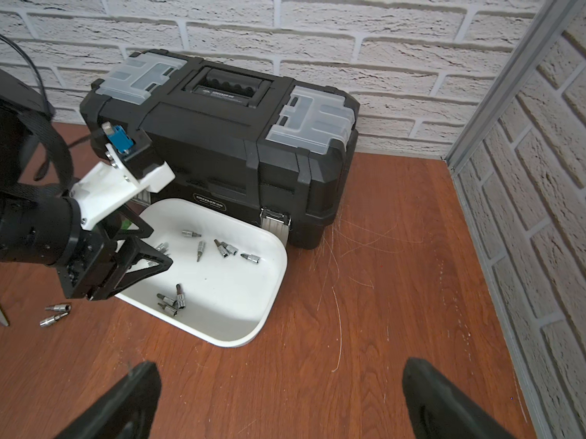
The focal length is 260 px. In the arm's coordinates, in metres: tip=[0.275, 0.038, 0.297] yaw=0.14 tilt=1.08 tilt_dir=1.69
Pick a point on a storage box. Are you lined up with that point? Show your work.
Storage box: pixel (230, 306)
Going straight down, the gripper lands at: (275, 411)
Error right in the image: about -0.072 m
Error up in the image: about 0.124 m
Image right, in the arm's axes = (cos(yaw), sin(yaw)) = (cos(0.14), sin(0.14)) = (0.990, 0.140)
Image up, in the arm's axes = (-sin(yaw), cos(yaw)) = (-0.140, 0.990)
Move = error right * image right + error up * image up = -0.072 * (0.990, 0.140) + 0.124 * (-0.140, 0.990) = (-0.089, 0.113) m
Goal = tip + move = (0.275, 0.038) + (-0.089, 0.113) = (0.186, 0.151) m
Length of the move = sqrt((-0.089)^2 + 0.113^2) = 0.144 m
Lined up (within 0.02 m)? 0.144 >= 0.02, so no
